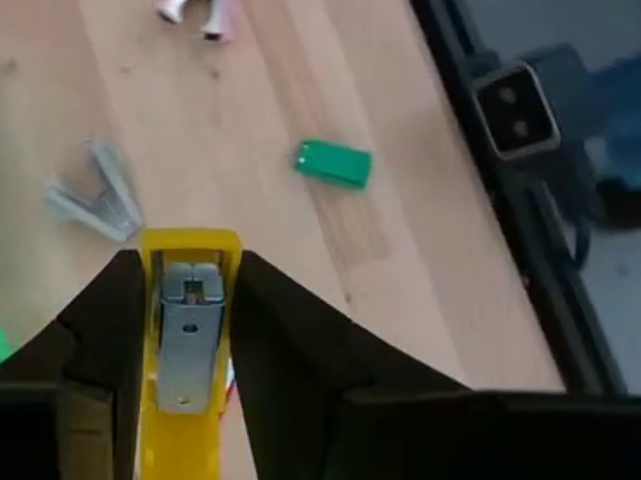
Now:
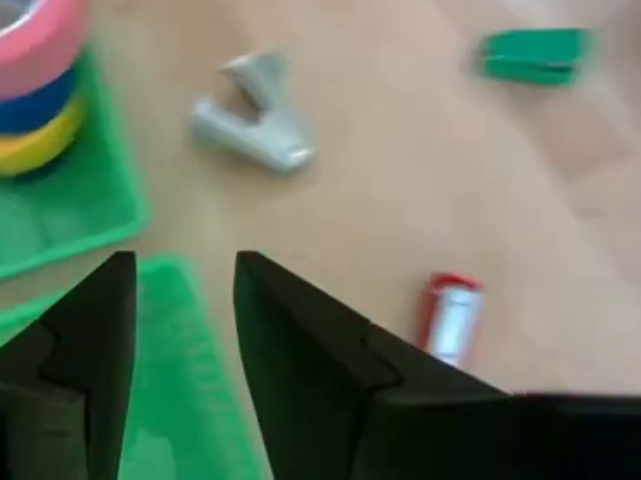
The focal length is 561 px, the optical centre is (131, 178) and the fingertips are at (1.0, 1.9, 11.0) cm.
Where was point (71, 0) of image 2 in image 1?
out of view
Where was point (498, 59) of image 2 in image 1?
[307, 163]
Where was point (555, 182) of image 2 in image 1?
[335, 268]
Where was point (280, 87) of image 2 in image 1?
[120, 173]
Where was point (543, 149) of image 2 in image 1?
[330, 240]
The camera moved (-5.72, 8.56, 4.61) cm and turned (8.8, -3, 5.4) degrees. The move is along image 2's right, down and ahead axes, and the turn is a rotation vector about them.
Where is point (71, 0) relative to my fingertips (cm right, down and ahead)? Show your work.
Same point in image 1: out of view, so can't triangulate
Depth by eye ≈ 19.2 cm
Right of the camera = (x − centre x) × depth ÷ focal length = (71 − 131) × 19.2 ÷ 561 = -2.1 cm
Down from the camera = (y − centre y) × depth ÷ focal length = (0 − 178) × 19.2 ÷ 561 = -6.1 cm
Offset = (right, down, depth) − fingertips = (-2.1, -6.1, 19.2) − (1.0, 1.9, 11.0) = (-3.1, -8.0, 8.2) cm
Is that point where the fingertips would close? no
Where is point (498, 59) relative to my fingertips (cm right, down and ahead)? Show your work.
Same point in image 1: (307, 163)
Lens distortion: small
Without the rotation = (307, 163) rotated by (-8.8, 3, -5.4) degrees = (343, 232)
Parallax in y = 232 − 59 = 173 px
Pixels from centre = 232 − 178 = 54 px
Depth = (focal length × move down − pixels from centre × move ahead) ÷ parallax = (561 × 8.56 − 54 × 4.61) ÷ 173 = (4802.16 − 248.94) ÷ 173 = 4553.22 ÷ 173 = 26.3 cm
Right of the camera ≈ 17.4 cm
Down from the camera ≈ -5.7 cm
Offset = (right, down, depth) − fingertips = (17.4, -5.7, 26.3) − (1.0, 1.9, 11.0) = (16.4, -7.6, 15.3) cm
Is that point where the fingertips would close? no
